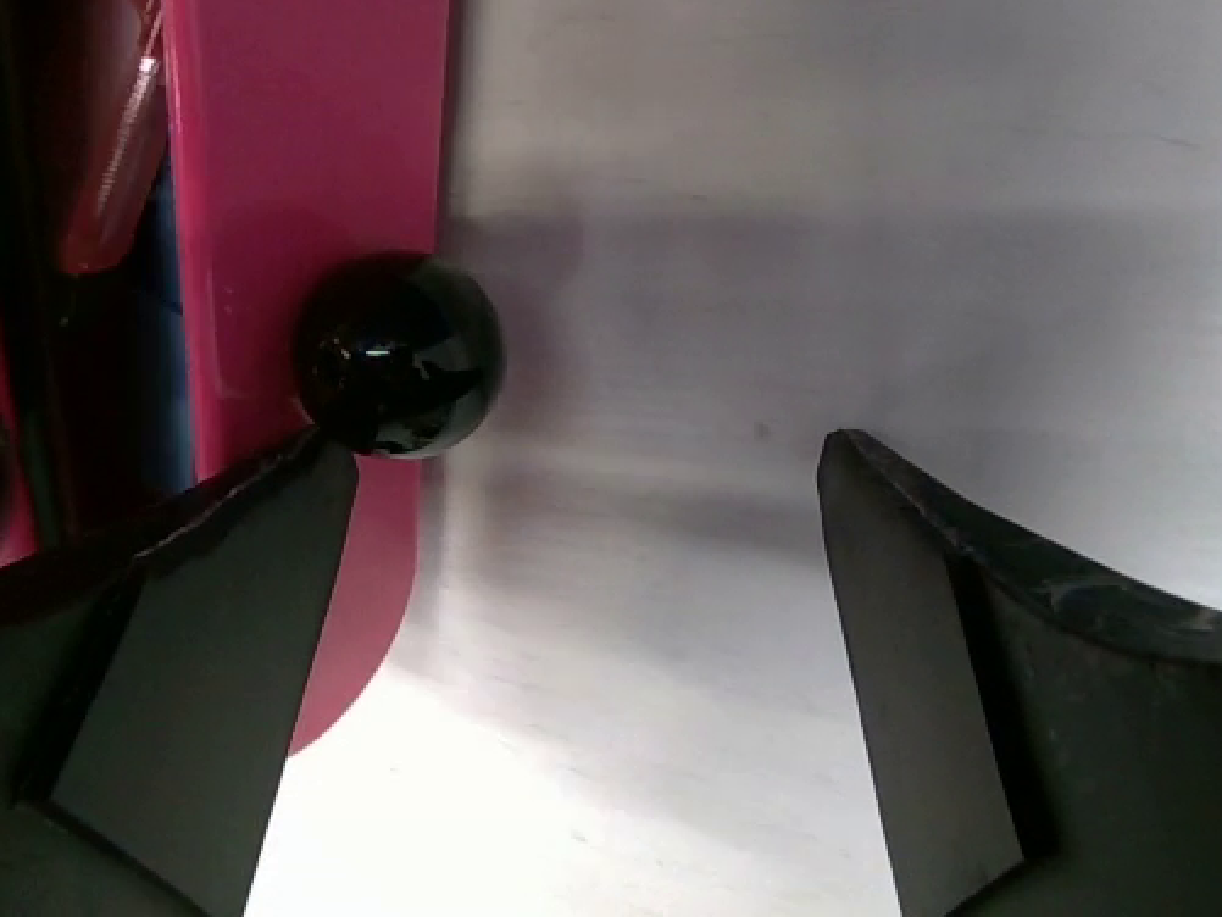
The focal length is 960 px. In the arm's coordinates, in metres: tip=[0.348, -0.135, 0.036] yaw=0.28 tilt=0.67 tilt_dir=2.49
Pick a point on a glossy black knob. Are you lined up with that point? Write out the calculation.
Glossy black knob: pixel (396, 352)
Spot straight below the gripper: (639, 397)
Error right in the image ≈ -0.018 m
Error up in the image ≈ 0.020 m
Image right, in the arm's axes = (cos(yaw), sin(yaw)) = (cos(0.28), sin(0.28)) = (0.961, 0.276)
Image up, in the arm's axes = (-sin(yaw), cos(yaw)) = (-0.276, 0.961)
Move = error right * image right + error up * image up = -0.018 * (0.961, 0.276) + 0.020 * (-0.276, 0.961) = (-0.023, 0.014) m
Target = tip + move = (0.348, -0.135) + (-0.023, 0.014) = (0.325, -0.121) m
Length of the move = sqrt((-0.023)^2 + 0.014^2) = 0.027 m
Lined up (within 0.02 m)? 0.027 >= 0.02, so no
